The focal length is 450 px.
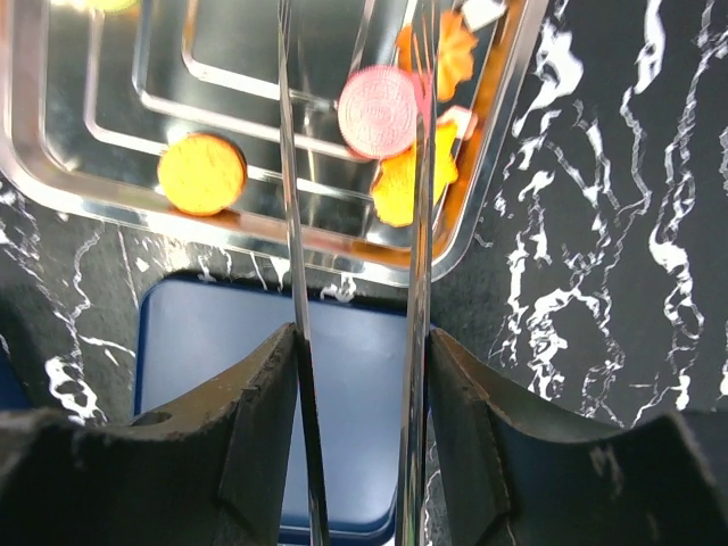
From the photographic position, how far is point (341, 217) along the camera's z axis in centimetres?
25.8

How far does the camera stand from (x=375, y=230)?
0.262 metres

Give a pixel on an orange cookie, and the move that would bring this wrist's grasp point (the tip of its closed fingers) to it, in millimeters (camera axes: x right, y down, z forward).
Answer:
[203,173], offset (-86, -75, 86)

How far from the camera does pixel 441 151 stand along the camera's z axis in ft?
0.776

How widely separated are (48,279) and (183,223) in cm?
9.2

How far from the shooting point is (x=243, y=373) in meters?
0.101

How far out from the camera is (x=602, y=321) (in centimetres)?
29.3

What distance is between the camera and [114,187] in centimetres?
24.0

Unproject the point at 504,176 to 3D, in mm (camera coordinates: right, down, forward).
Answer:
(79, -59, 259)

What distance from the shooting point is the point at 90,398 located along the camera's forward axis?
0.922 ft

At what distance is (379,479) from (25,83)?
316 millimetres

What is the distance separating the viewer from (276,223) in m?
0.255

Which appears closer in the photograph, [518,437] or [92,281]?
[518,437]

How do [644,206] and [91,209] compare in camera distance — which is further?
[644,206]

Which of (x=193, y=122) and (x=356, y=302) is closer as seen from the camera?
(x=193, y=122)

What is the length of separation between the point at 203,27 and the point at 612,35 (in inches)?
8.57

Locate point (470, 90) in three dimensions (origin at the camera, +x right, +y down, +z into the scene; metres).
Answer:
(0.056, -0.102, 0.242)

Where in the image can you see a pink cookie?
(377, 110)
